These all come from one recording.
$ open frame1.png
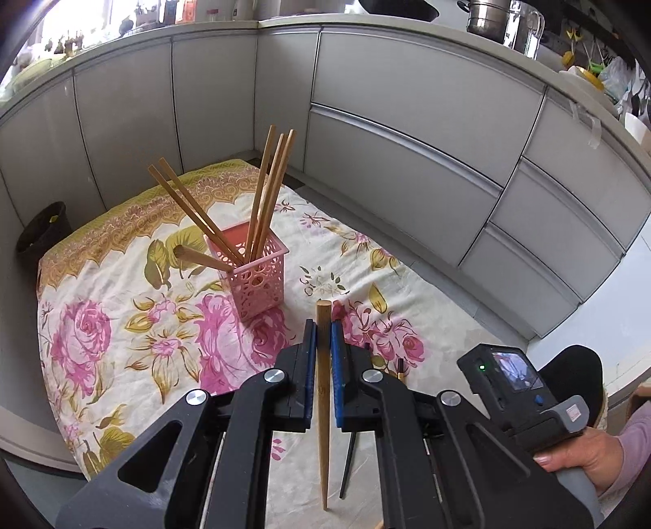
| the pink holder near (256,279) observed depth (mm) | 277 |
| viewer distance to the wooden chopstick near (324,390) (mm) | 132 |
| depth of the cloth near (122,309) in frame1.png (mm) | 282 |
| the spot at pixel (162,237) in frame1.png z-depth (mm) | 387 |
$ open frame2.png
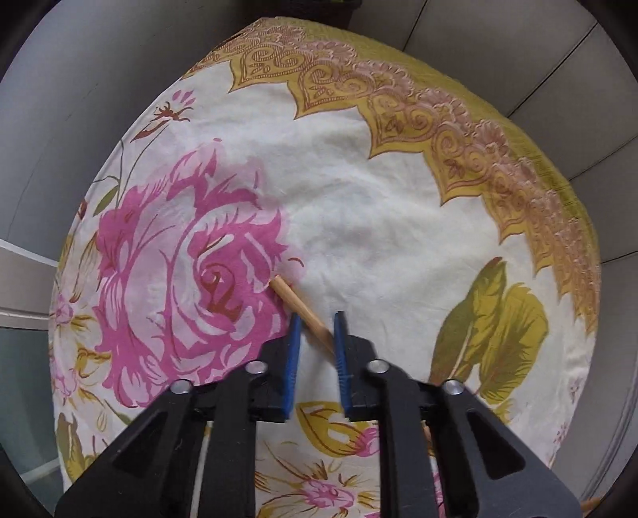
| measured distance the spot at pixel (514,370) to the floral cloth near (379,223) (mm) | 175 |
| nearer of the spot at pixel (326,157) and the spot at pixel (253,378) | spot at pixel (253,378) |
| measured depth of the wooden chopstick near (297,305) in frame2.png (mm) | 128 |
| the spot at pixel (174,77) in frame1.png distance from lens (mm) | 626 |
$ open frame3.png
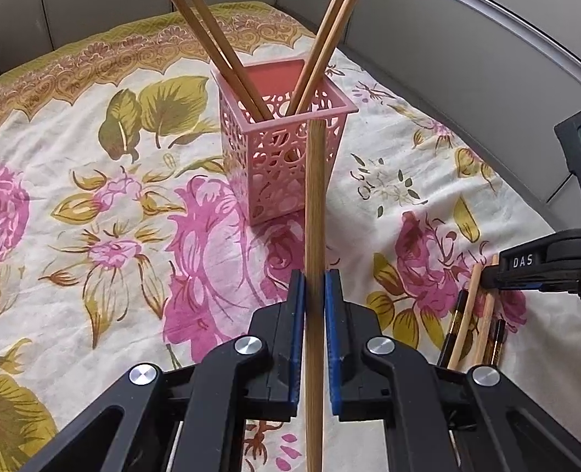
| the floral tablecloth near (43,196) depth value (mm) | 253 |
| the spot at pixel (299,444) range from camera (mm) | 182 |
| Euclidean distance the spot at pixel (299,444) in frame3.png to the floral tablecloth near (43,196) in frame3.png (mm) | 293 |
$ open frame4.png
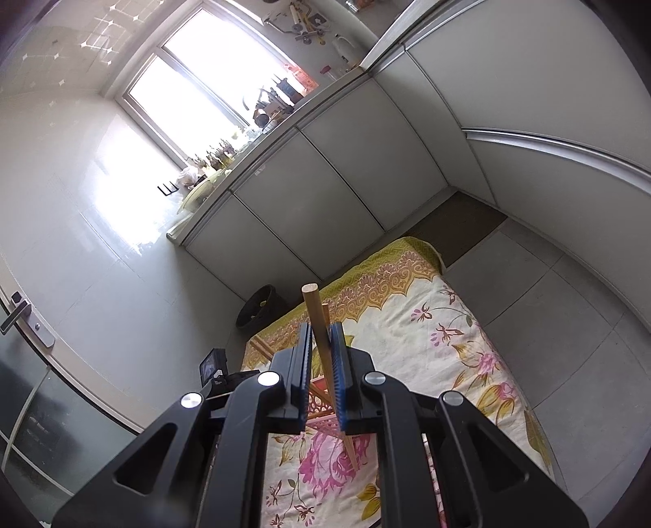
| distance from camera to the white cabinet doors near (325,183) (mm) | 1042 |
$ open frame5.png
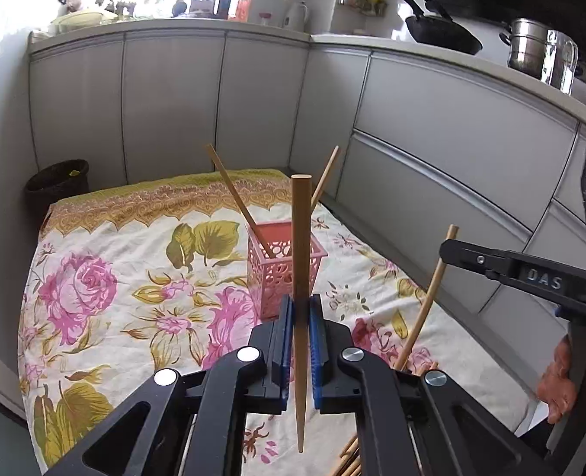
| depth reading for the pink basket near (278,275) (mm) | 292 |
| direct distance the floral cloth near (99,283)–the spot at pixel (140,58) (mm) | 849 |
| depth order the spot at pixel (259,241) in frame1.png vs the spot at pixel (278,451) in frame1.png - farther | spot at pixel (259,241) in frame1.png |
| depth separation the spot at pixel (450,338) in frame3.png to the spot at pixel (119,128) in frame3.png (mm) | 85 |
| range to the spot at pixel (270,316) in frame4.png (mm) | 1023 |
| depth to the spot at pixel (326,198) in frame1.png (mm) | 1079 |
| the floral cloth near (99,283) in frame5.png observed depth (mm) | 311 |
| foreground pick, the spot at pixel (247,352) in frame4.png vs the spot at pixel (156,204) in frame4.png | spot at pixel (247,352) in frame4.png |
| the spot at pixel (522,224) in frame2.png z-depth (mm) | 168 |
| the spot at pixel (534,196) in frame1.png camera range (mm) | 462 |
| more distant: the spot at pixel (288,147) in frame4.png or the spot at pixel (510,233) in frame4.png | spot at pixel (288,147) in frame4.png |
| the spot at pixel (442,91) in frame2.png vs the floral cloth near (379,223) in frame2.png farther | spot at pixel (442,91) in frame2.png |
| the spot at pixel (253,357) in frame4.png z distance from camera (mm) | 716 |
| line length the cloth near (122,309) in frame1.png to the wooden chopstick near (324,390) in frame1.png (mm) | 341 |
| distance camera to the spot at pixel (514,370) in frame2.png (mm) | 145 |
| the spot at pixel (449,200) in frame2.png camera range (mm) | 158 |
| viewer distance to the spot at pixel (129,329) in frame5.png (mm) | 274 |
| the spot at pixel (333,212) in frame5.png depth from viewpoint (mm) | 1201 |
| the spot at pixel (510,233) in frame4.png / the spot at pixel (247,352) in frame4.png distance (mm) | 1011 |
